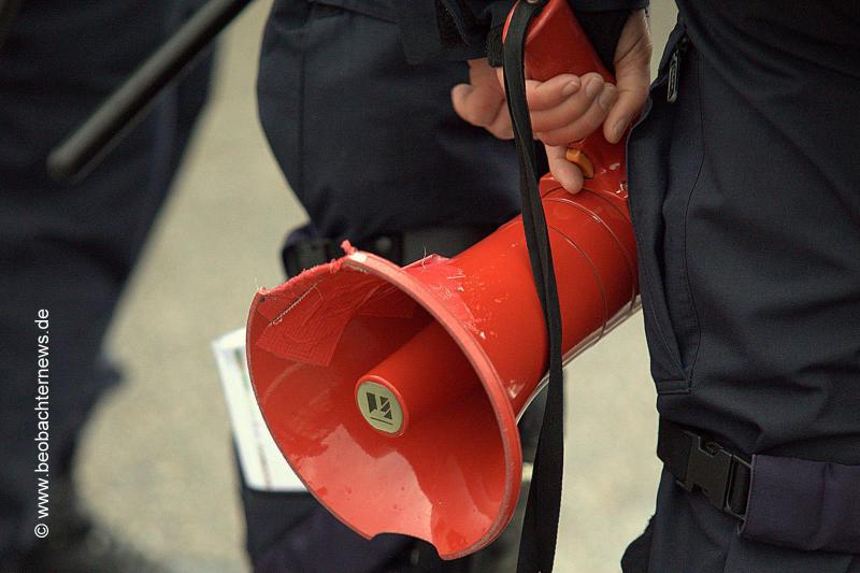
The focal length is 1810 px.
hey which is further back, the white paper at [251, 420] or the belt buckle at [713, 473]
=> the white paper
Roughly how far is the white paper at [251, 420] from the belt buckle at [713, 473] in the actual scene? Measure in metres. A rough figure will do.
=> 0.5 meters
